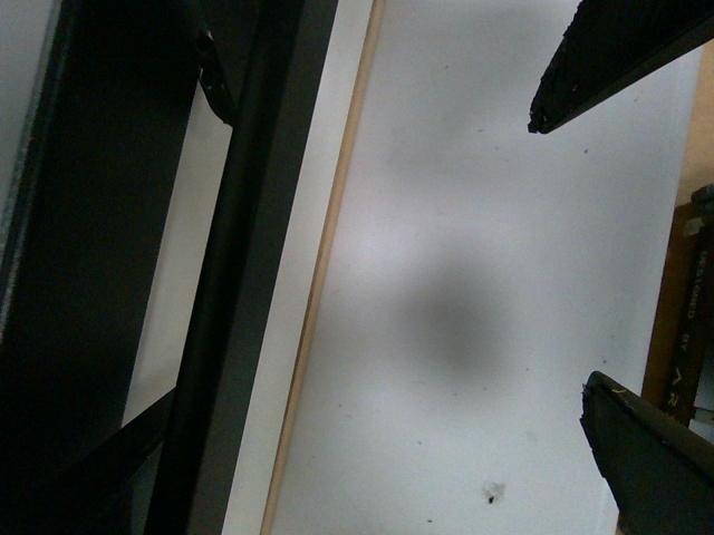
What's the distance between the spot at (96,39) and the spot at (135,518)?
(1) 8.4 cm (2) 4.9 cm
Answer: (1) 8.4 cm
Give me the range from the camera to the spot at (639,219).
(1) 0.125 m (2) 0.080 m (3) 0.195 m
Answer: (3) 0.195 m
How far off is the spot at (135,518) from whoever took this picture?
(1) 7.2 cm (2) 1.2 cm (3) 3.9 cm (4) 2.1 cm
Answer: (1) 7.2 cm
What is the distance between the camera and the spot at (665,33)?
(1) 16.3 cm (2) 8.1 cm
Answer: (2) 8.1 cm
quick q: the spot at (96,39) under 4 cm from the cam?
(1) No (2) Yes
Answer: (1) No
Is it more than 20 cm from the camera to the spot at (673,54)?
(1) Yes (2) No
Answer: (2) No
